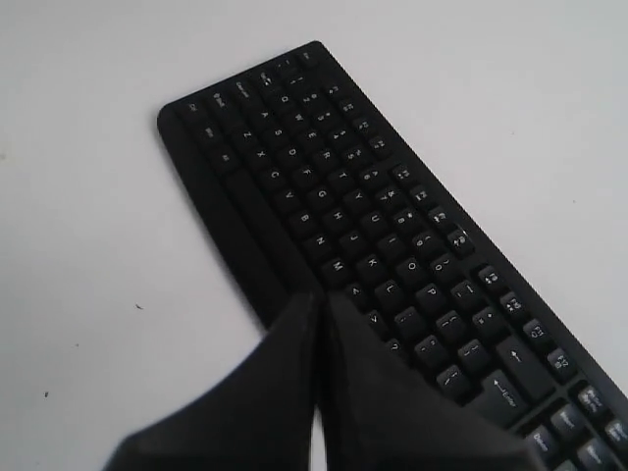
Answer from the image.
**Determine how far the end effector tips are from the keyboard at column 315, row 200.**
7.6 inches, roughly.

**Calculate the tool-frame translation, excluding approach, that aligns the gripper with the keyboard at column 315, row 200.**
It's 0.1 inches to the right and 1.0 inches down.

